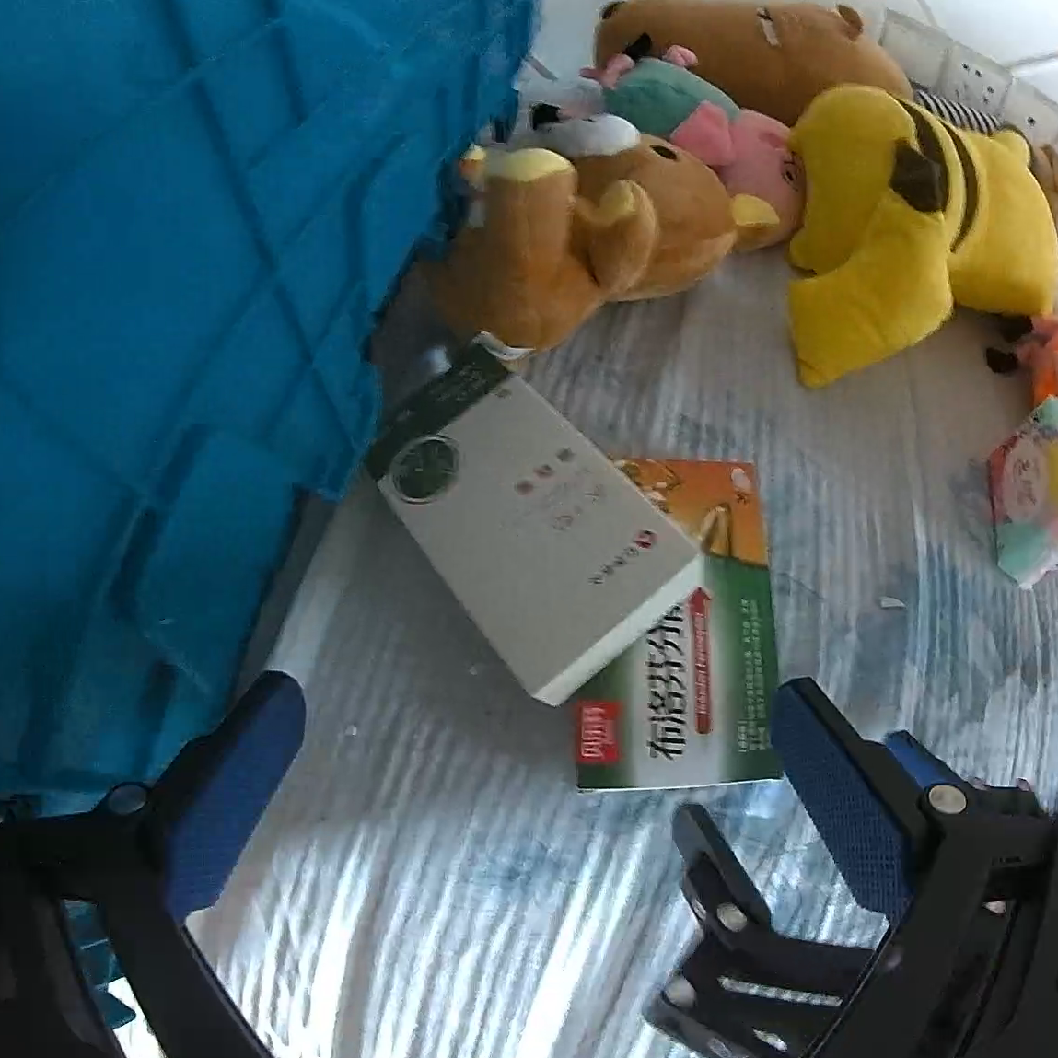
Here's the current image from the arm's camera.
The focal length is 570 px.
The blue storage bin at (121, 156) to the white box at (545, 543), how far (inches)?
7.0 in.
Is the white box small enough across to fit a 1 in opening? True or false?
False.
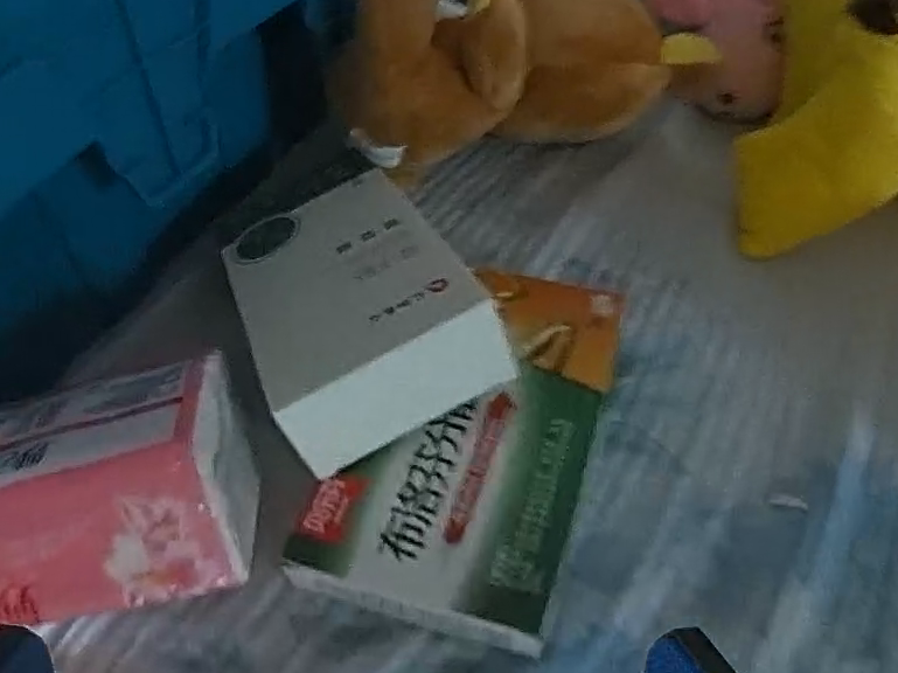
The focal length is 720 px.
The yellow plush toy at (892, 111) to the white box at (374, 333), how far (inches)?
9.8 in.
